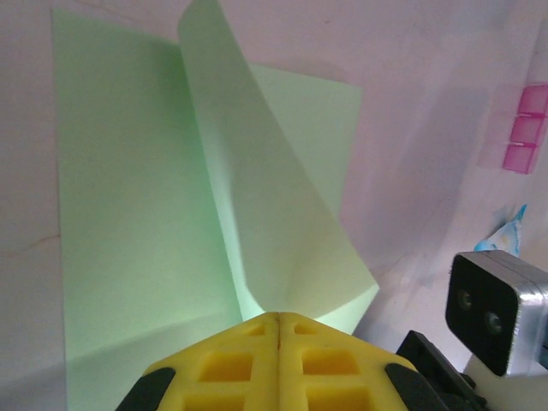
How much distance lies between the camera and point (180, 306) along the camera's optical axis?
0.099 meters

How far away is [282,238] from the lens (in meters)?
0.096

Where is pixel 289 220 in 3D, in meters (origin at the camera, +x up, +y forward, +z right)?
(-0.004, 0.097, 0.004)

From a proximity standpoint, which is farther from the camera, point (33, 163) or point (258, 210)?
point (258, 210)

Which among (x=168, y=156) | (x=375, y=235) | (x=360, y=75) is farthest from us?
(x=375, y=235)

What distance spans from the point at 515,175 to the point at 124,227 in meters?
0.466

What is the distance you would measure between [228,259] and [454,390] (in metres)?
0.130

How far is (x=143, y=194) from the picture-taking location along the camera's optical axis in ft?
0.271

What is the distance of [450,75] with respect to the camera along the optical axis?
0.195 m

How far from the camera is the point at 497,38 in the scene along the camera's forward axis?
0.771ft

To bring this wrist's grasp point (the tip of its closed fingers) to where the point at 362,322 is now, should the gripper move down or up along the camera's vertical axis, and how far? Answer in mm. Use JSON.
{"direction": "down", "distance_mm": 34}

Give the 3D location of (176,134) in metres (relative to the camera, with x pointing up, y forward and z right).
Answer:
(0.018, 0.085, -0.025)

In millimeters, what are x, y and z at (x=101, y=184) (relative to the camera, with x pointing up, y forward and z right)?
(5, 75, -39)

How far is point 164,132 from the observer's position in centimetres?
8.2

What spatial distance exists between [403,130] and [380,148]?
2.3 centimetres

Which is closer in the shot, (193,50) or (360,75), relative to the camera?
(193,50)

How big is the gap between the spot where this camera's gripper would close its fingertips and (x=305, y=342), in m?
0.022

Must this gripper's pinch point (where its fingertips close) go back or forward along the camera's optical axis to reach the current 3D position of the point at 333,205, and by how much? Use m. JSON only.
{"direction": "forward", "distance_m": 0.049}

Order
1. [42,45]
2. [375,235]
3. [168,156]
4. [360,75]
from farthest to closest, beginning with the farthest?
1. [375,235]
2. [360,75]
3. [168,156]
4. [42,45]

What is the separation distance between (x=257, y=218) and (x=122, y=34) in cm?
5.3

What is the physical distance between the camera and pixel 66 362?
0.080m

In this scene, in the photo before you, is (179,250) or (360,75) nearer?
(179,250)

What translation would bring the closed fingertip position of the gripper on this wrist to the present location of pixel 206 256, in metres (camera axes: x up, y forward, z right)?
(0.019, 0.008, -0.022)

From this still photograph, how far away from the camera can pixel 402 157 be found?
17.8 centimetres

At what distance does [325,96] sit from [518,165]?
319 millimetres

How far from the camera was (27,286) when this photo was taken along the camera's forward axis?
0.070 metres

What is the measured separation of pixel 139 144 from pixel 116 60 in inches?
0.72
